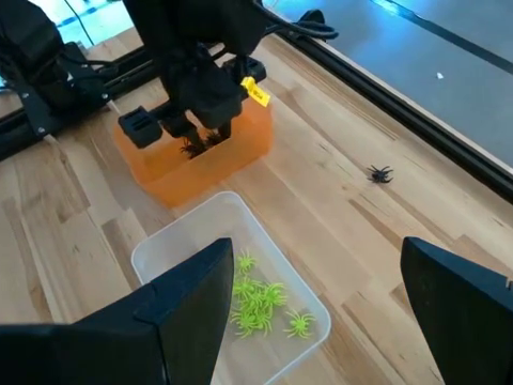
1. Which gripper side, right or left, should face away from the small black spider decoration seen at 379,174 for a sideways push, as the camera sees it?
Left
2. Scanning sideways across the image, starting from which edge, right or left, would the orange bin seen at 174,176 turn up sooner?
Left
